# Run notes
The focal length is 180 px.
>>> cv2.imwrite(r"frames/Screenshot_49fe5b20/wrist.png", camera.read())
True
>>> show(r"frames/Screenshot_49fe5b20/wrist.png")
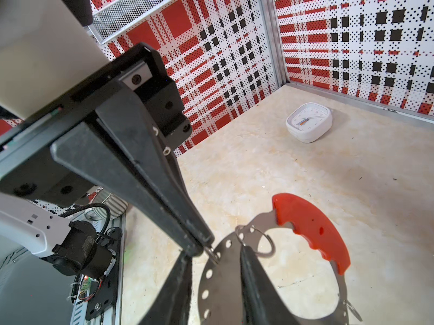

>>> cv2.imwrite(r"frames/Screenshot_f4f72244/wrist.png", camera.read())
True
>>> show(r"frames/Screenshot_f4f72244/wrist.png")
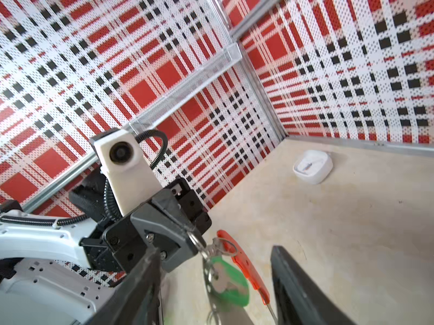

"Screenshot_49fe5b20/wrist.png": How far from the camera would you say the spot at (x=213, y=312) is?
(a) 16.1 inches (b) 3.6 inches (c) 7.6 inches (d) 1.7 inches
(b)
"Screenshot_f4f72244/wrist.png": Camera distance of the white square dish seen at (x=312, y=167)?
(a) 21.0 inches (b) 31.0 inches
(a)
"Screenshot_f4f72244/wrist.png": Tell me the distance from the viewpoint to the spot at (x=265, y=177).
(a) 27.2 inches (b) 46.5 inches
(a)
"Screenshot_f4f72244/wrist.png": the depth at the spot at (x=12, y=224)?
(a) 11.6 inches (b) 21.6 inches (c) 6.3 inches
(a)
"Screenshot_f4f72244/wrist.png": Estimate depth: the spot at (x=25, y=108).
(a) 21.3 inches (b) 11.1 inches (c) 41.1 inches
(a)
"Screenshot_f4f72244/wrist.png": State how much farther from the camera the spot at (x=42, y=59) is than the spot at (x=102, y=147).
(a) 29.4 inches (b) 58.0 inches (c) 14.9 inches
(c)
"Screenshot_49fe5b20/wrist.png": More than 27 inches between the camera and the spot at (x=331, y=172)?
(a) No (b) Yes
(a)
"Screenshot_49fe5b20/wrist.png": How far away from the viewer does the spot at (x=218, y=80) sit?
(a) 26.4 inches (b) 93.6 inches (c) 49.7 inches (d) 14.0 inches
(a)
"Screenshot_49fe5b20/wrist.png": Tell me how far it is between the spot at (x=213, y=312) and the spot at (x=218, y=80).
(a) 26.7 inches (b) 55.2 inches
(a)
